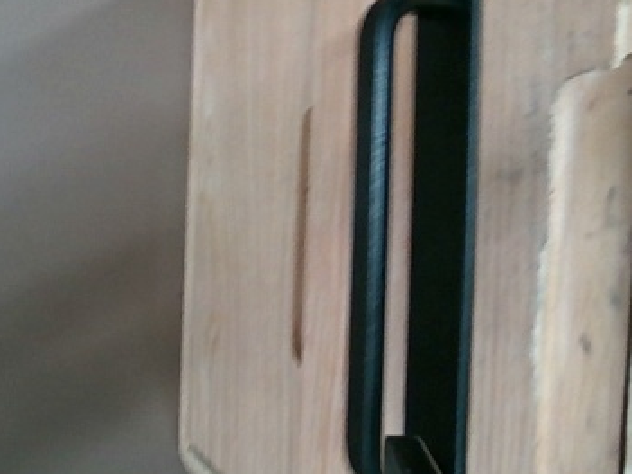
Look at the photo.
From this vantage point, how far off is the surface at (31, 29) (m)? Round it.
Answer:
0.39 metres.
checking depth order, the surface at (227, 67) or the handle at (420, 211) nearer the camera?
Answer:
The handle at (420, 211).
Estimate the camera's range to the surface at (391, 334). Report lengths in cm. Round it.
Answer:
25 centimetres.
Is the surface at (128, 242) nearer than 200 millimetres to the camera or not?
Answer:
No.
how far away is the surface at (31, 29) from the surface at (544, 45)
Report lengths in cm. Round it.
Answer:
31 centimetres.
